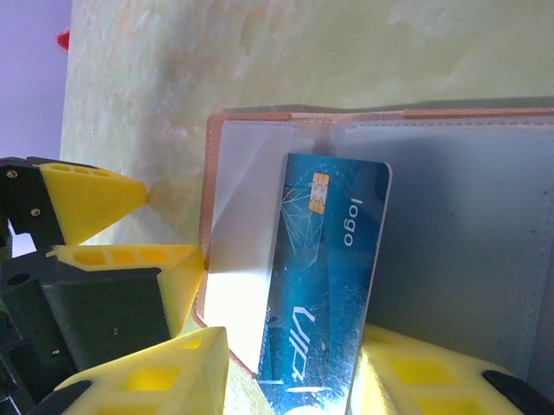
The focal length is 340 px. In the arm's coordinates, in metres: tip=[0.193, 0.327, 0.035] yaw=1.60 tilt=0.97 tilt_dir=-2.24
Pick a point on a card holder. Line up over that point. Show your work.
Card holder: at (485, 224)
Spot straight below the gripper: (303, 335)
Gap right in the picture: about 0.045 m
Gap up in the picture: about 0.030 m
Picture right, in the arm's axes = (cos(yaw), sin(yaw)) = (cos(1.60), sin(1.60)) = (-0.029, 1.000)
Picture up, in the arm's axes = (-sin(yaw), cos(yaw)) = (-1.000, -0.029)
Move = gap right * picture right + gap up * picture up = 0.045 * (-0.029, 1.000) + 0.030 * (-1.000, -0.029) = (-0.031, 0.044) m
New position = tip + move = (0.193, 0.327) + (-0.031, 0.044) = (0.162, 0.371) m
Distance to move = sqrt((-0.031)^2 + 0.044^2) = 0.054 m
Lined up already (within 0.02 m)? 0.054 >= 0.02, so no
